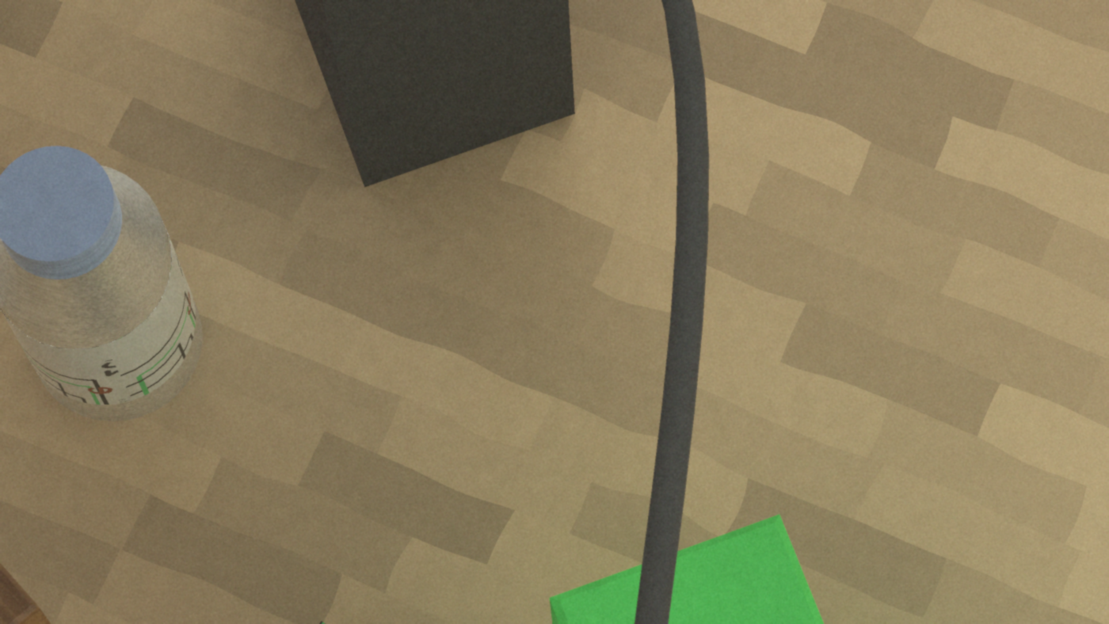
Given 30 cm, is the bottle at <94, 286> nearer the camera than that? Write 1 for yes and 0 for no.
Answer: 0
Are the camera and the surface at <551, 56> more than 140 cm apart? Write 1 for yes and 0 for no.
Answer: 0
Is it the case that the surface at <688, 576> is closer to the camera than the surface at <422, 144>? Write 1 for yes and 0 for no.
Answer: 1
